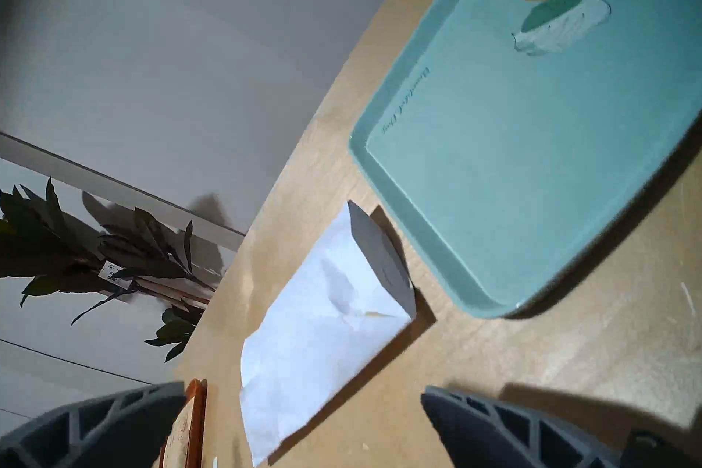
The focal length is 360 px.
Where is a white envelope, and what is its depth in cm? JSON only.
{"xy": [320, 337], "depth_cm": 20.4}
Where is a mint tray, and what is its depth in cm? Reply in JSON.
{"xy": [524, 153], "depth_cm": 15.2}
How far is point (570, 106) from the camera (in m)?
0.135
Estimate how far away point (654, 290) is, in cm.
9.3
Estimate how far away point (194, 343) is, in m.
0.653
